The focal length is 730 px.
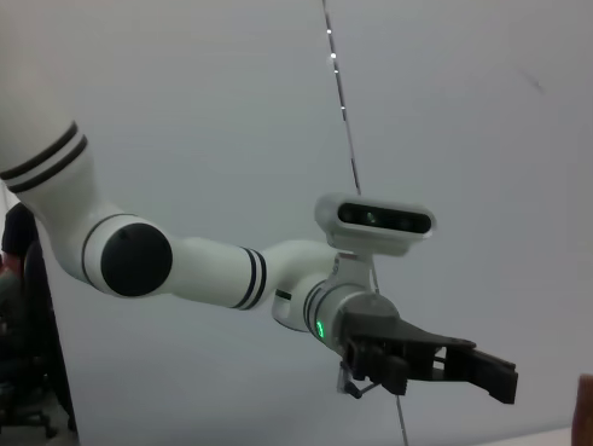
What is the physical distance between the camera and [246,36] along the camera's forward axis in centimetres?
87.3

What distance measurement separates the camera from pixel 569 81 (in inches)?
35.78

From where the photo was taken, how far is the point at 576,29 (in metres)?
0.907

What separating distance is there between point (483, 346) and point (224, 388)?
0.323m

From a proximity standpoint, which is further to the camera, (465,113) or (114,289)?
(465,113)

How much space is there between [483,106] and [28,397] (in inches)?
171.78

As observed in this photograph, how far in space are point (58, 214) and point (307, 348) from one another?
1.378 ft

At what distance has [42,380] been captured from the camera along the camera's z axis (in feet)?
15.155

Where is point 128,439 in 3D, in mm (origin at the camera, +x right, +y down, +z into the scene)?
(-203, 262, 884)

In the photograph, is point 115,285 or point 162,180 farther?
point 162,180

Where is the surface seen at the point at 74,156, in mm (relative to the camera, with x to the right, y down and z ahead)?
(-166, -50, 544)

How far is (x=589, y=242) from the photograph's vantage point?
916 mm

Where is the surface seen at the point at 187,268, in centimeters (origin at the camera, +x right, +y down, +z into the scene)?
(-8.9, 3.7, 59.3)

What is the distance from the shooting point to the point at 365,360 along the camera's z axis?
1.679 ft

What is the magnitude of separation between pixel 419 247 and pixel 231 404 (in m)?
0.300

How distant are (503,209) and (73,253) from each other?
546 millimetres

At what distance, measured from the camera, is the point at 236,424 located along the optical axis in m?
0.893

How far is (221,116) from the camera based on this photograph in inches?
34.36

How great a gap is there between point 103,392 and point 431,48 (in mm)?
574

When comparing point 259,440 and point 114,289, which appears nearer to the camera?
point 114,289

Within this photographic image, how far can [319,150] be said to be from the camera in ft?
2.900
